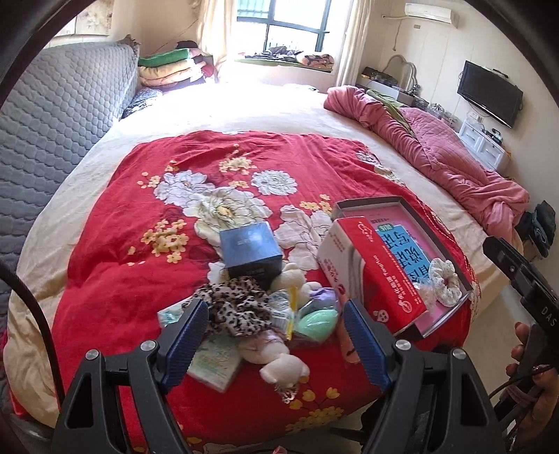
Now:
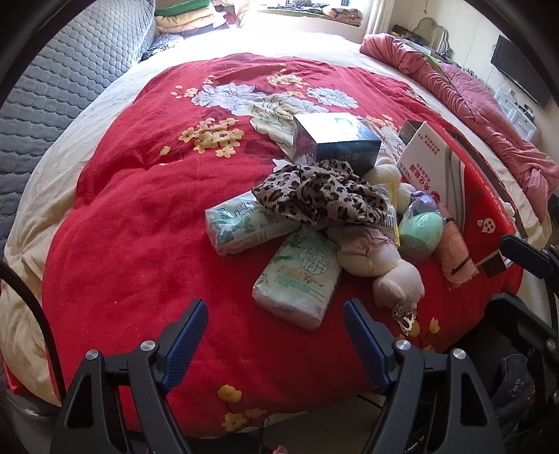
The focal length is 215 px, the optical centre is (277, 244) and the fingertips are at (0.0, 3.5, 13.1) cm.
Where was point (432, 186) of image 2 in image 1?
[339, 279]
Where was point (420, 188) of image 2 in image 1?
[328, 282]
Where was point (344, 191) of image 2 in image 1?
[232, 314]
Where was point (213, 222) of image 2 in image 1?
[162, 322]
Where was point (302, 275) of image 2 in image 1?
[212, 361]
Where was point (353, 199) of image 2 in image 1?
[237, 320]
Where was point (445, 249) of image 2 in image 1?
[341, 336]
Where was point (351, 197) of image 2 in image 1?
[237, 318]
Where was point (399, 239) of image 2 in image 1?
[291, 334]
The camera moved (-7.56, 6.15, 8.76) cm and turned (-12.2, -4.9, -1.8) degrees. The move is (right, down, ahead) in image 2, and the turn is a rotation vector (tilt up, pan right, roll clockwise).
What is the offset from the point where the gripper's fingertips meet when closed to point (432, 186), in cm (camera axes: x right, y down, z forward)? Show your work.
In image 1: (339, 279)
Lens distortion: too large to triangulate
Estimated depth ~ 20.6 cm
Right of the camera ~ 18.9 cm
Down from the camera ~ -7.1 cm
Offset = (right, down, depth) - fingertips = (18.9, -7.1, 20.6) - (0.0, 3.5, 13.1) = (18.9, -10.6, 7.5) cm
Is that point where the fingertips would close? no
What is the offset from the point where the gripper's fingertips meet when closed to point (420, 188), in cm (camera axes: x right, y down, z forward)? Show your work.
In image 1: (328, 282)
Lens distortion: too large to triangulate
Estimated depth ~ 22.4 cm
Right of the camera ~ 18.3 cm
Down from the camera ~ -7.2 cm
Offset = (right, down, depth) - fingertips = (18.3, -7.2, 22.4) - (0.0, 3.5, 13.1) = (18.3, -10.7, 9.3) cm
Is that point where the fingertips would close? no
